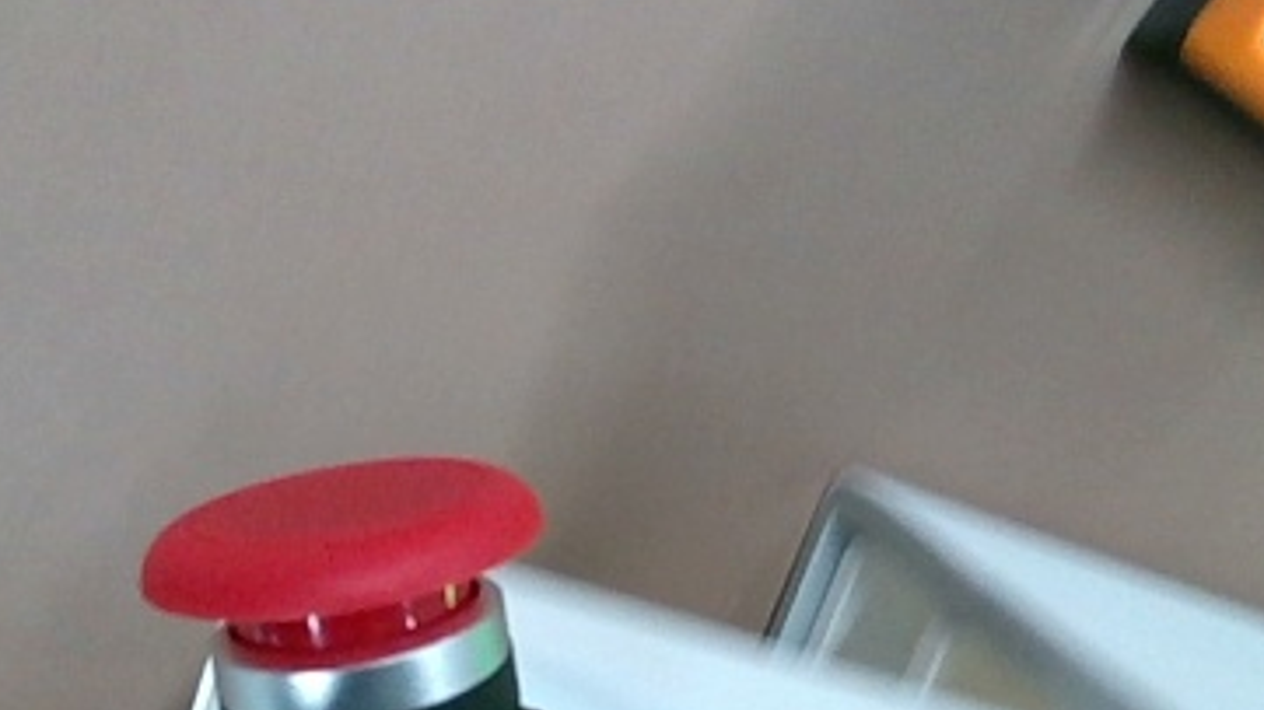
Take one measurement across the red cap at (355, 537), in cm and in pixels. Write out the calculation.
True span ≈ 4.1 cm
Edge pixels: (145, 593), (534, 491)
Span in the image = sqrt((534 - 145)^2 + (593 - 491)^2) = 402 px
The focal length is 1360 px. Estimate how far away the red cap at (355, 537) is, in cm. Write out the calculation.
Depth = focal length * true span / span in the image = 1360 * 4.1 / 402 = 13.9 cm
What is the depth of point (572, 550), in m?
0.391
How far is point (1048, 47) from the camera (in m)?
0.364
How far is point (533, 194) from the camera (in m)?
0.370
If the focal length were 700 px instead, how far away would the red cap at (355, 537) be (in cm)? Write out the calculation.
Depth = focal length * true span / span in the image = 700 * 4.1 / 402 = 7.1 cm
